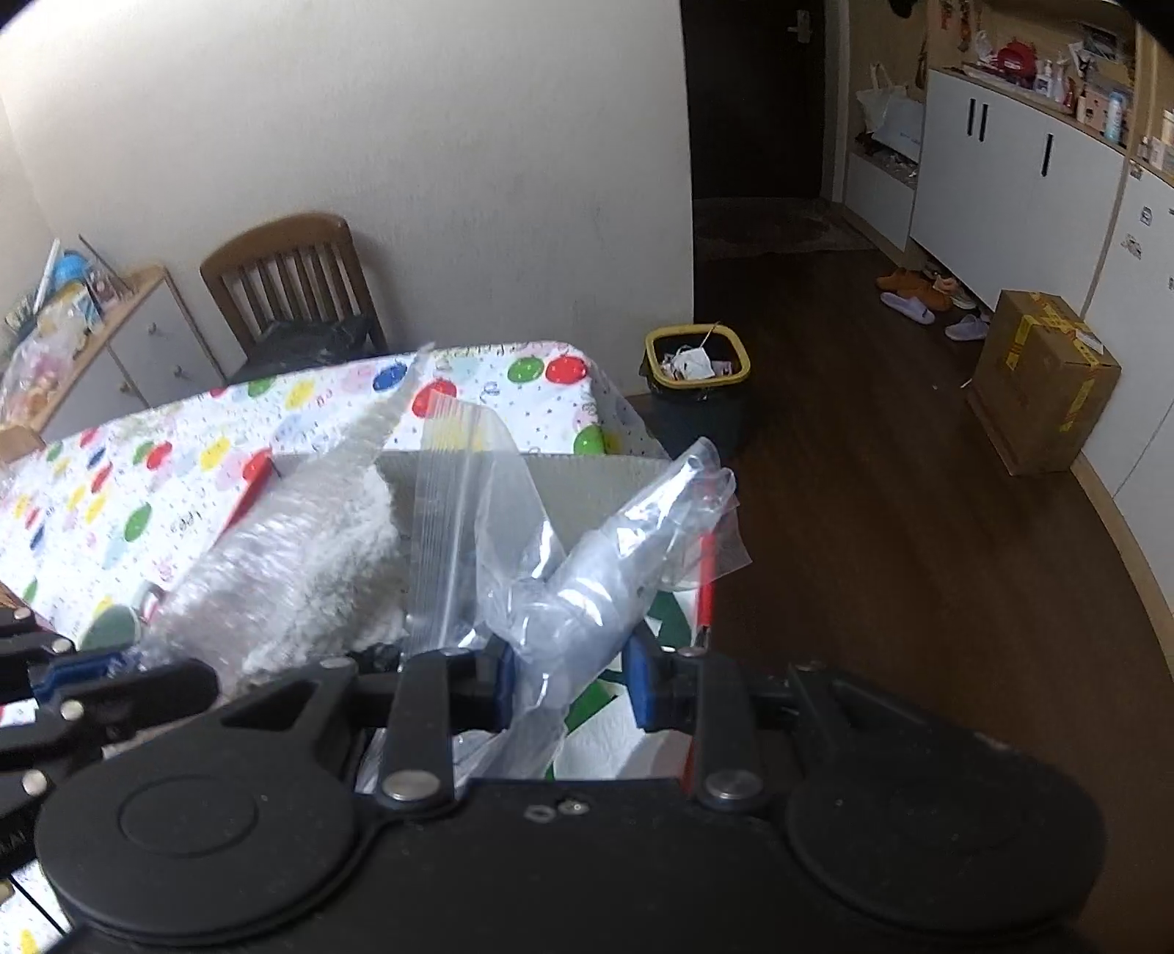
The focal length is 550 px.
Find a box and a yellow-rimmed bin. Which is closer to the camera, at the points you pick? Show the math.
Box: pixel (1041, 439), depth ~ 107.1 cm
Yellow-rimmed bin: pixel (687, 412), depth ~ 123.1 cm
Compare the depths: 107.1 < 123.1
Closer to the camera: box
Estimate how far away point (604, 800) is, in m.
0.055
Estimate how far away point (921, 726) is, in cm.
6.4
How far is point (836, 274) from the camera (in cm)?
193.6
